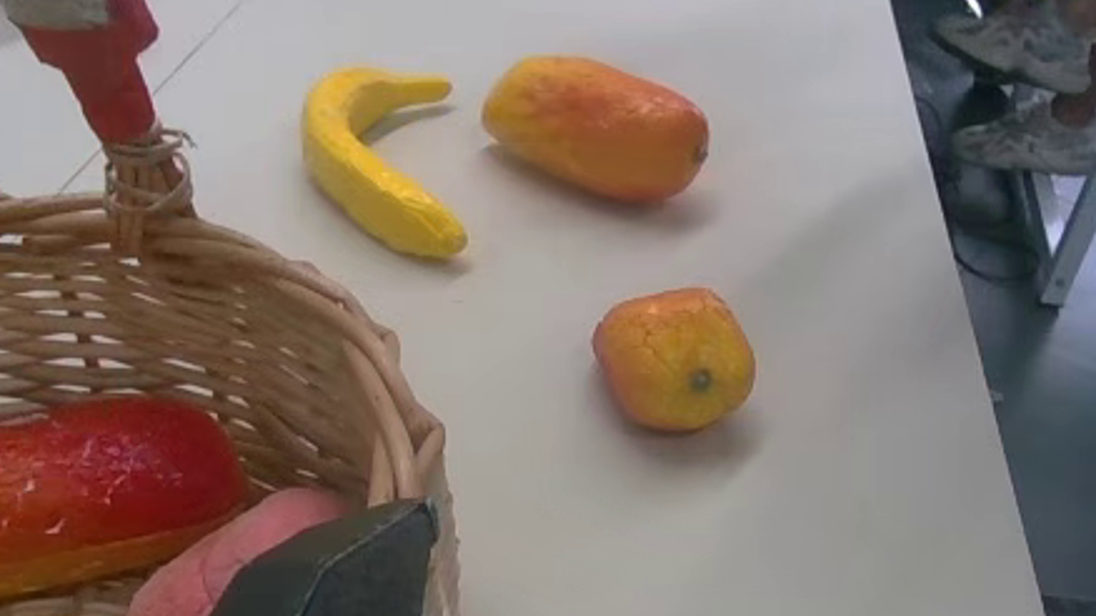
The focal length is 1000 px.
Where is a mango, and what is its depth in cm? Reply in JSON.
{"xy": [604, 128], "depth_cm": 43.7}
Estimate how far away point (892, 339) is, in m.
0.406
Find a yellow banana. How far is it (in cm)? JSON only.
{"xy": [394, 209], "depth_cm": 41.1}
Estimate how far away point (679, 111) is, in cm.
43.3
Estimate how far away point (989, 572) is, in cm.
32.5
